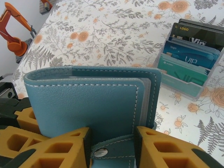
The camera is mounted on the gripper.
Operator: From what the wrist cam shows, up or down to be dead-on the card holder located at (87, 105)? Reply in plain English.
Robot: Up, as the camera sees it.
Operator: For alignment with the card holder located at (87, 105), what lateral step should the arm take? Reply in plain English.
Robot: Approximately 0.6 in left.
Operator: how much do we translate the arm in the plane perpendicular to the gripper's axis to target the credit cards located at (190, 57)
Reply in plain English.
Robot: Adjust 5.9 in right and 0.0 in up.
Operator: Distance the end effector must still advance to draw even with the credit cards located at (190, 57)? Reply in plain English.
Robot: 7.4 in from the fingertips.
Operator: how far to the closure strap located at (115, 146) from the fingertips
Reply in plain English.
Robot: It measures 0.3 in.
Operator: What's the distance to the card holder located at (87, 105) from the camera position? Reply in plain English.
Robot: 3.1 in or so.
